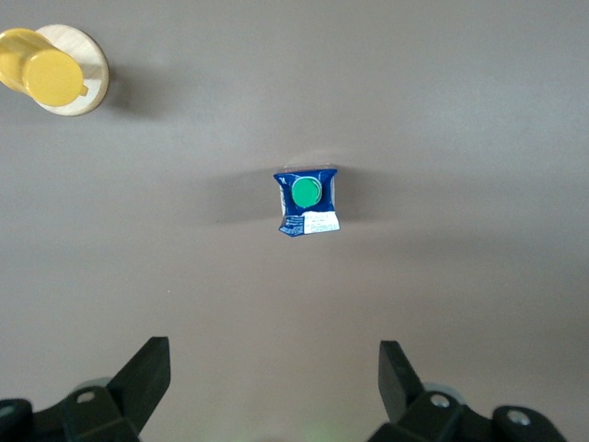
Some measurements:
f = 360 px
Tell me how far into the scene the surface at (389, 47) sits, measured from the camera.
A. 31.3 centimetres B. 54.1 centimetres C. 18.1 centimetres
B
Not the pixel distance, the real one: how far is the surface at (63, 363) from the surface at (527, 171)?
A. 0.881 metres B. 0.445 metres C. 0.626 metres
A
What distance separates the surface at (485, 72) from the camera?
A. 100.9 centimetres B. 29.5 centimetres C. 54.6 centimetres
C
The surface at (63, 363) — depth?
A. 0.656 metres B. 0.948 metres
A
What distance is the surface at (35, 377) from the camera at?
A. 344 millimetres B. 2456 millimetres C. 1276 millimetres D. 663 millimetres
D
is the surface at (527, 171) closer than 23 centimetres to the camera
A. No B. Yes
A
